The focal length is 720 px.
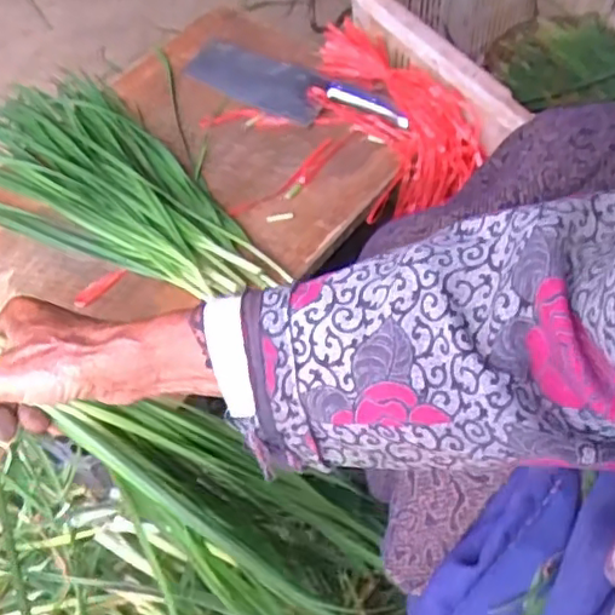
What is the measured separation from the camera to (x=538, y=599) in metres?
0.363

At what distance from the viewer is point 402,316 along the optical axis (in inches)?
14.17

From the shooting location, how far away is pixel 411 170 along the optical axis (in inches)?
31.12

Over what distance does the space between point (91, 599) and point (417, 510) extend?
14.21 inches

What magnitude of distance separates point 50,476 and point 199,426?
270 millimetres

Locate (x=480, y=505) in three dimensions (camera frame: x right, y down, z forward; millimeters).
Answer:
(94, 108, 389)

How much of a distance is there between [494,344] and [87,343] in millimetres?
224

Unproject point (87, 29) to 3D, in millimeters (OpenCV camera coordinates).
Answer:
(-439, -555, 1459)

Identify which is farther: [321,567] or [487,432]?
[321,567]

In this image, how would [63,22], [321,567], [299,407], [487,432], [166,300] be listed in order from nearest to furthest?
[487,432]
[299,407]
[321,567]
[166,300]
[63,22]

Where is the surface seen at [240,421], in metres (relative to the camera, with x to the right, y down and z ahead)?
(-0.038, 0.064, 0.404)

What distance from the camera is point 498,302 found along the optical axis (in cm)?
34.2

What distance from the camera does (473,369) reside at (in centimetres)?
33.9

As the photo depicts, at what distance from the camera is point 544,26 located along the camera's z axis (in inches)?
45.32

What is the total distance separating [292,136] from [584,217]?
0.515 meters

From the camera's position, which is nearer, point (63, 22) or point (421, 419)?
point (421, 419)

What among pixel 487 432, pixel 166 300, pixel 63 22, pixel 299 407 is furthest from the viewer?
pixel 63 22

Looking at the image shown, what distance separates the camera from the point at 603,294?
0.993 ft

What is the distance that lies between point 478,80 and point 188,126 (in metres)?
0.322

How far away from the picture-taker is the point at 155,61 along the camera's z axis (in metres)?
0.915

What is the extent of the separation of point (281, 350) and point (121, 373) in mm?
96

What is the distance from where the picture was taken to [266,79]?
2.874 feet
